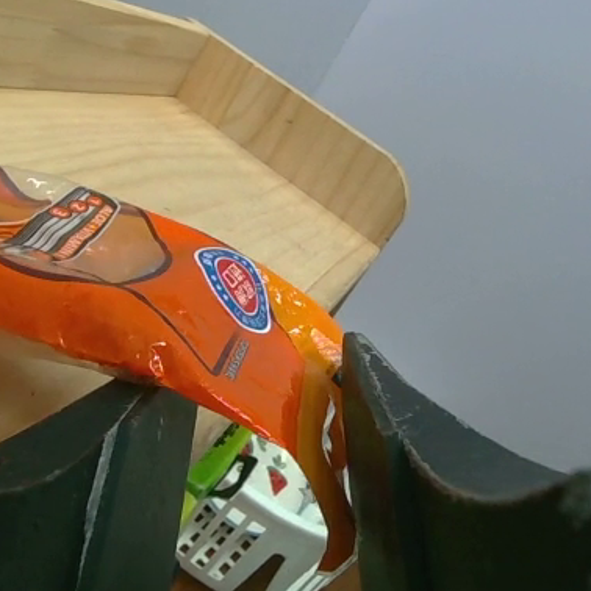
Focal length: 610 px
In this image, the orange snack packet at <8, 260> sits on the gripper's left.
